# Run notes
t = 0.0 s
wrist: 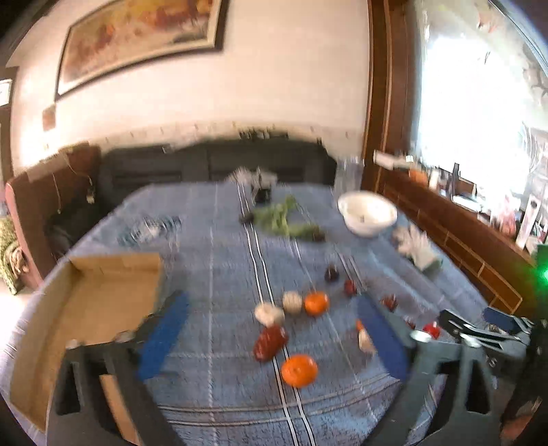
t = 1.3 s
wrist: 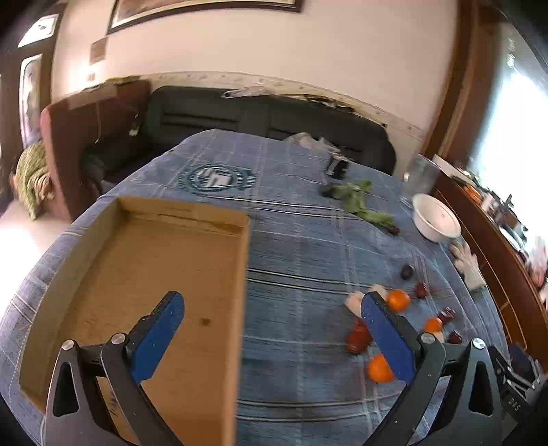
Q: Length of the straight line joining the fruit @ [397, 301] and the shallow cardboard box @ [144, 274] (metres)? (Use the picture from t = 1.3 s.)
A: 0.317
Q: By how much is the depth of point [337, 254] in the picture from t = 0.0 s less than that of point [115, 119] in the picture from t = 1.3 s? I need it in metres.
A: 0.661
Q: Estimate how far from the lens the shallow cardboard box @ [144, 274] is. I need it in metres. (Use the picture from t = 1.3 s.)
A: 0.207
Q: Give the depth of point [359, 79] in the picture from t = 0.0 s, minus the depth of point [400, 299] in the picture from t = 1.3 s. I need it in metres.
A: 1.064
